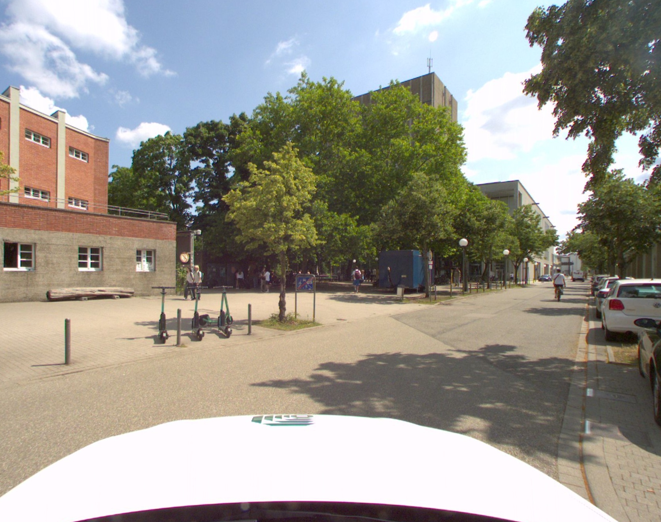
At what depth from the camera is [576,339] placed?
10102 millimetres

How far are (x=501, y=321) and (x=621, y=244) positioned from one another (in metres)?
9.92

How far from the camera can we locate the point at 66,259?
621 inches

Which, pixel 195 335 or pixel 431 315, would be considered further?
pixel 431 315

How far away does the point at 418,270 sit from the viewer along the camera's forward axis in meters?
27.8

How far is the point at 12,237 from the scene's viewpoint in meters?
14.0

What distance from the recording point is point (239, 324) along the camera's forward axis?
11293 mm

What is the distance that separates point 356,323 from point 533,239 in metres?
46.4

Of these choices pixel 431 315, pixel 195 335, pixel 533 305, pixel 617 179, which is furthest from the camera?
pixel 533 305

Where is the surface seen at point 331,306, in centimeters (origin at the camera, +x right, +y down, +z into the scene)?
(-7, 216, 1814)

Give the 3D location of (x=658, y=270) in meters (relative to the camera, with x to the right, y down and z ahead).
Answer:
(25.50, 0.79, 34.07)

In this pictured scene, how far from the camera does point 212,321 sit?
10727 millimetres

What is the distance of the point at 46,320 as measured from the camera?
10388 mm

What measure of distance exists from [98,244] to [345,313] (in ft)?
40.2

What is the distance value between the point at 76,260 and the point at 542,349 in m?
18.0

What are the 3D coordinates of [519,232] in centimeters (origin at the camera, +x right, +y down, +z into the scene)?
(2474, -377, 5527)

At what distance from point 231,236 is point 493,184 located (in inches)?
2417

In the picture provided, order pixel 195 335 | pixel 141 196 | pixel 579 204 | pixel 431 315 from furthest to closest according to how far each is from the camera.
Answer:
pixel 141 196 > pixel 579 204 > pixel 431 315 > pixel 195 335

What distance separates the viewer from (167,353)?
7142 millimetres

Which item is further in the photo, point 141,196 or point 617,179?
point 141,196

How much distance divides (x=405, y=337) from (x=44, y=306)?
13562mm

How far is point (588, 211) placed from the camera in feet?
64.3

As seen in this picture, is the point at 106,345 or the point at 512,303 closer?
the point at 106,345
